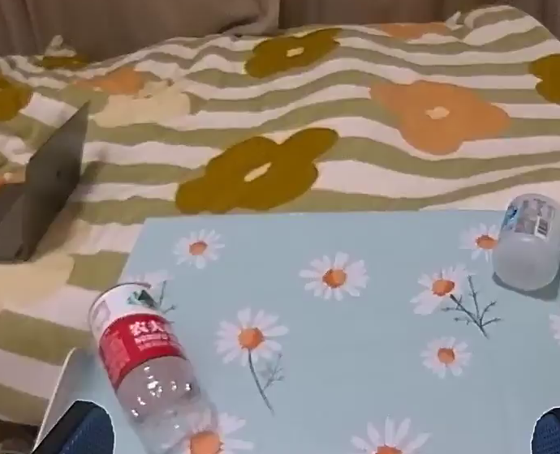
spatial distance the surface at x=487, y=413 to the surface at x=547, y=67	106 cm
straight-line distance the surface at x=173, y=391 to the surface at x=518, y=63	118 cm
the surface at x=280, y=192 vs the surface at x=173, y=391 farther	The surface at x=280, y=192
